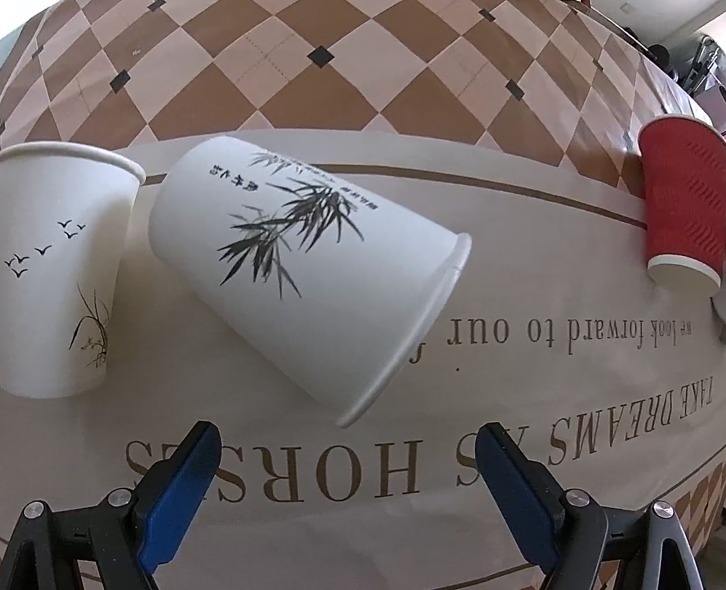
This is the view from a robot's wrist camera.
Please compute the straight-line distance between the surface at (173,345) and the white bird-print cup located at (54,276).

6.4 cm

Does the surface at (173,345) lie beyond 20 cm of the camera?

Nope

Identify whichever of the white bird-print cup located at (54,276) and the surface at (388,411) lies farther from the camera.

The surface at (388,411)

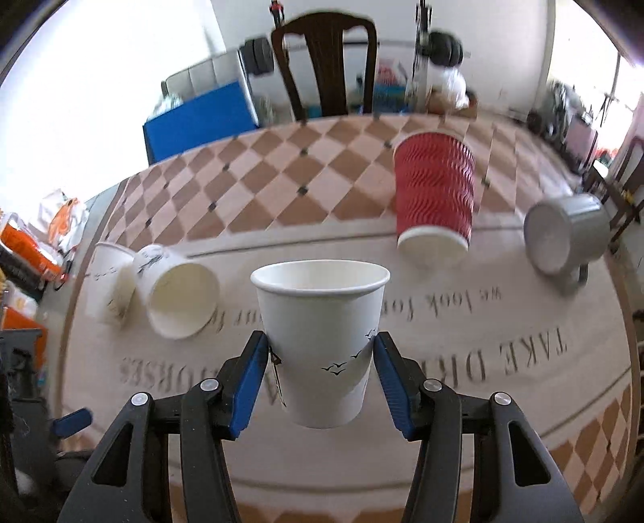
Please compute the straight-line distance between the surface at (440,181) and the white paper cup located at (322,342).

16.2 cm

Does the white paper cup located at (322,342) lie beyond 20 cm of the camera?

Nope

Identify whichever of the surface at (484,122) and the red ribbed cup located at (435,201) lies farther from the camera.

The surface at (484,122)

